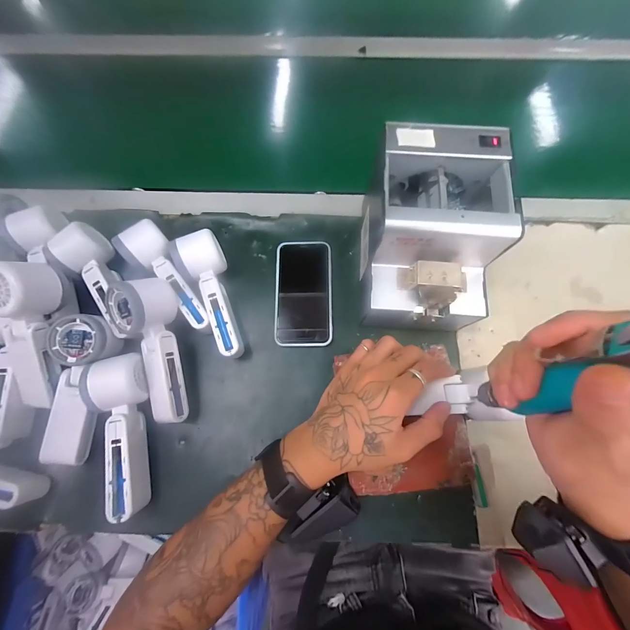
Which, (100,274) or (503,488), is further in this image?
(100,274)

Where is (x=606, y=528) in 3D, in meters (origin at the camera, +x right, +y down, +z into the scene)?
(0.190, 0.139, 0.190)

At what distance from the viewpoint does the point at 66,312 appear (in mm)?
359

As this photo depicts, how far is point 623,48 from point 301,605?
1138 mm

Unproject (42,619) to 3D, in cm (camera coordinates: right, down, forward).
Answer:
(-54.3, 60.7, 58.2)

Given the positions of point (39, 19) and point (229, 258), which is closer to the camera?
point (229, 258)

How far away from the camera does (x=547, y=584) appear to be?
2.037 feet

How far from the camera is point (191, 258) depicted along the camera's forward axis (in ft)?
1.175

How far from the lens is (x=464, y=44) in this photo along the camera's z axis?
1.847 ft

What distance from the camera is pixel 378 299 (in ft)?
1.018

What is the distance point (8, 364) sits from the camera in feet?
1.072

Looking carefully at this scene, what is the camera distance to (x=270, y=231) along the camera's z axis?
421 mm

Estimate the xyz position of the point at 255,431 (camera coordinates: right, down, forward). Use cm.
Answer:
(-7.2, 14.1, 35.4)

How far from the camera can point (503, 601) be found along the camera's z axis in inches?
30.76

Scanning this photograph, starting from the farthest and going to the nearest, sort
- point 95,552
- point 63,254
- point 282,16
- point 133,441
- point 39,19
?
point 282,16 → point 39,19 → point 95,552 → point 63,254 → point 133,441

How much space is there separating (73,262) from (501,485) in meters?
0.570

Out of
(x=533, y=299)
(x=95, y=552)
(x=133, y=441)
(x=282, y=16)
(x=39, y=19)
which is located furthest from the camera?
(x=282, y=16)

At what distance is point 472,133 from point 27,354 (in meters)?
0.517

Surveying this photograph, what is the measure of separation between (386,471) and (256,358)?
0.648 ft

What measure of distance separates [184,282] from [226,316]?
0.228 ft

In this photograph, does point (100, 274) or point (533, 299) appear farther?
point (533, 299)

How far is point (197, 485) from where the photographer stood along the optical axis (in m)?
0.339

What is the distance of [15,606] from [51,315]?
2.084 feet
